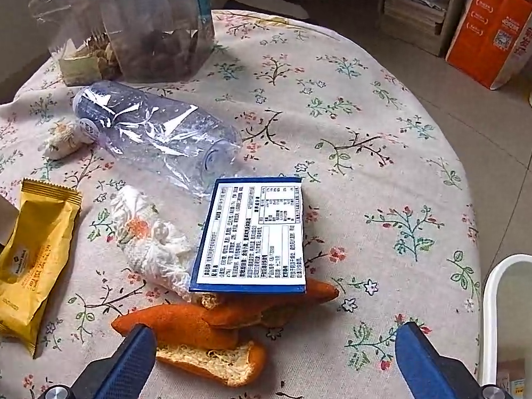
the spot where the crumpled tissue at pixel <150, 239> is: what camera-relative move (left/right, up/down, forward/back) gets the white printed packet at pixel <254, 236> there?
=> left 64 mm, down 1 mm, forward 11 mm
Based on the photo, is the white printed packet too wide to grip with fingers that open to 130 mm?
=> nope
To get the orange peel to the crumpled tissue, which way does it have to go in the frame: down or up?
=> up
